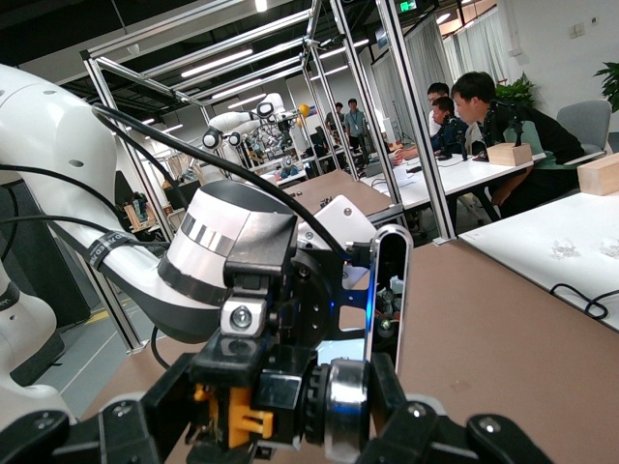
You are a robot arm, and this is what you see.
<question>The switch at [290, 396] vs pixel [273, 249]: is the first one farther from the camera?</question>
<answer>nope</answer>
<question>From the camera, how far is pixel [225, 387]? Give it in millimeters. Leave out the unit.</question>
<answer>128</answer>
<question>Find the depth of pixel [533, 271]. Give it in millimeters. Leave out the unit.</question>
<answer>918</answer>
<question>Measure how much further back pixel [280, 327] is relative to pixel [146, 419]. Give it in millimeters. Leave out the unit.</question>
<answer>61</answer>
